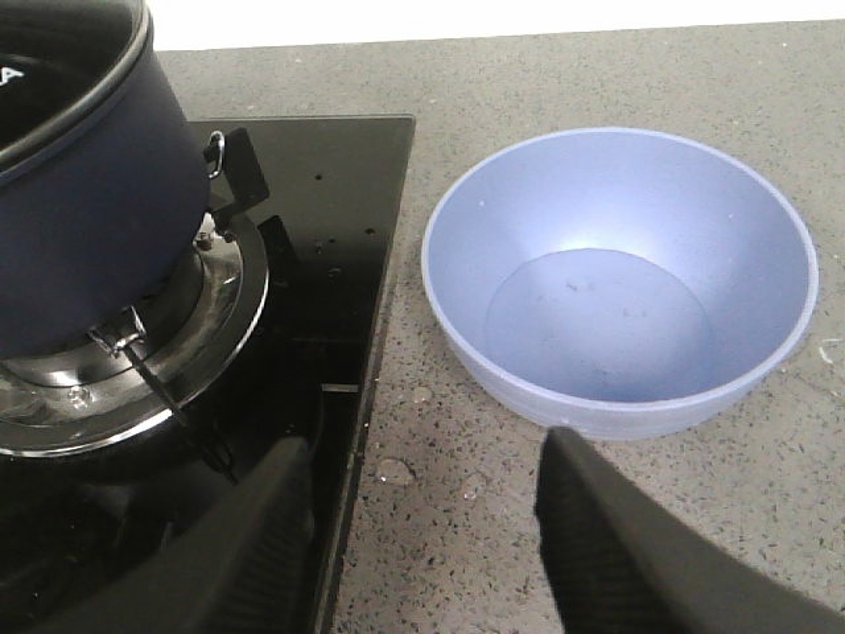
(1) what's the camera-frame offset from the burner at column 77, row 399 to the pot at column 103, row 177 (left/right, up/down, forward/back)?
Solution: right by 0.050 metres, then up by 0.091 metres, then back by 0.074 metres
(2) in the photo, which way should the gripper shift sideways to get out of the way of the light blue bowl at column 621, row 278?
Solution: left
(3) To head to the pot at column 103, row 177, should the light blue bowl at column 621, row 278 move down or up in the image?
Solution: up
